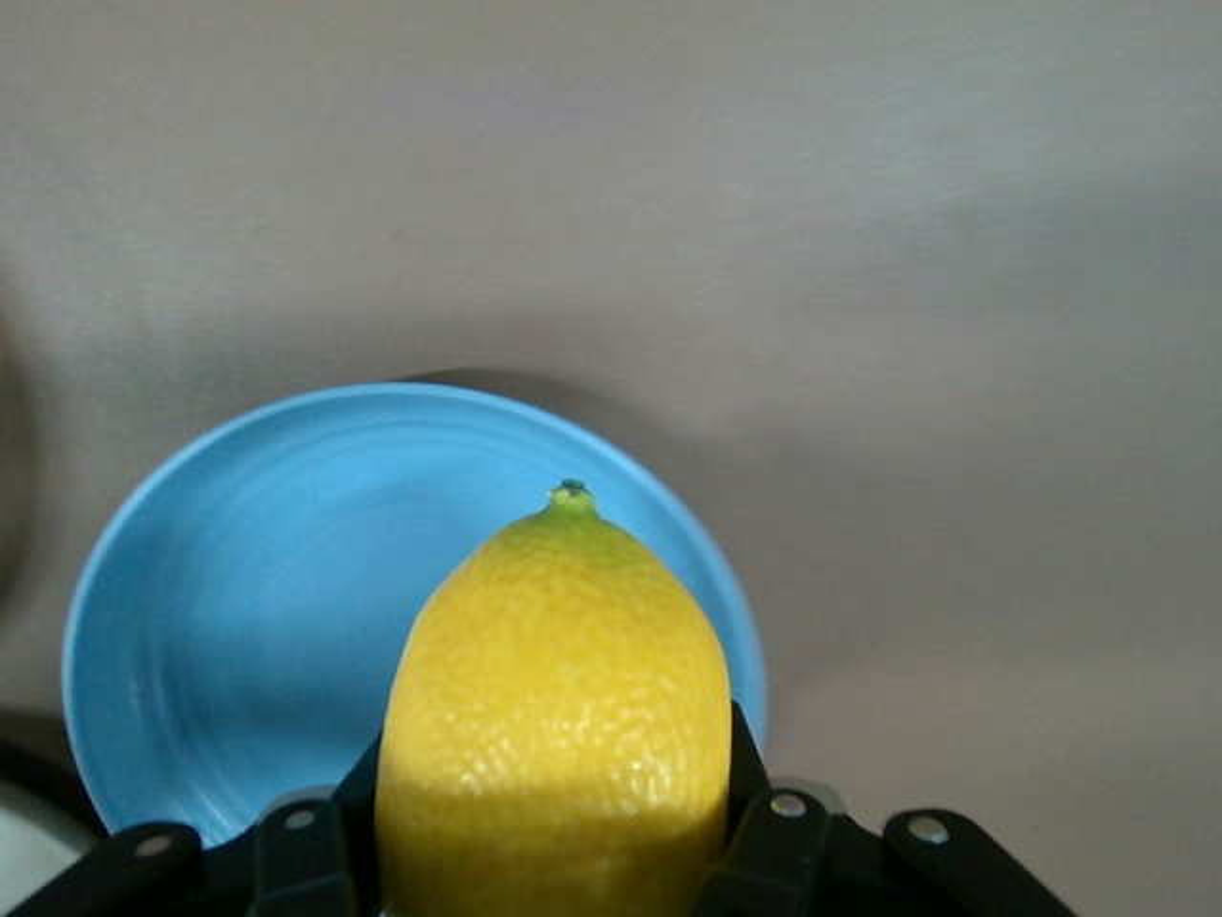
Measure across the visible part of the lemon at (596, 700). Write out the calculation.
Real span ≈ 5.6 cm
Edges: (390, 700), (730, 700)
Span in pixels = 730 - 390 = 340 px
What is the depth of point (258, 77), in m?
0.19
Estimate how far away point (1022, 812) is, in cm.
25.6
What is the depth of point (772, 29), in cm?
19.3
